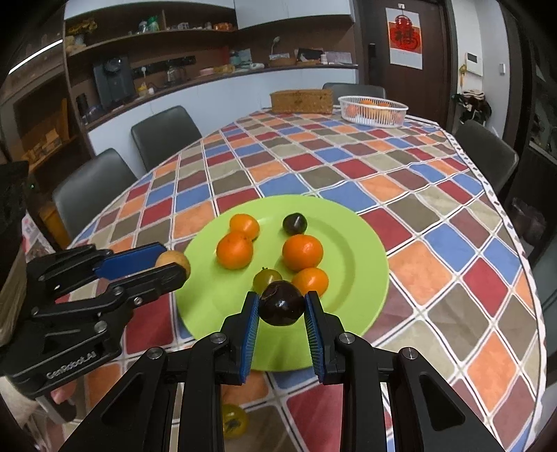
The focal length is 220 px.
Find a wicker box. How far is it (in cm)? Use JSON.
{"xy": [291, 101], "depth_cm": 74.3}
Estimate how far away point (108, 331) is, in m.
0.066
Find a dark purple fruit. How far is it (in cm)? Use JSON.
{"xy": [281, 301], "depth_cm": 10.8}
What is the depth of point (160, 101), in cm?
85.8
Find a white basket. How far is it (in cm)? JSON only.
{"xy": [378, 115], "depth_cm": 57.4}
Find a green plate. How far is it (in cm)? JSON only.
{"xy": [354, 264], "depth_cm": 20.4}
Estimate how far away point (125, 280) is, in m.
0.100
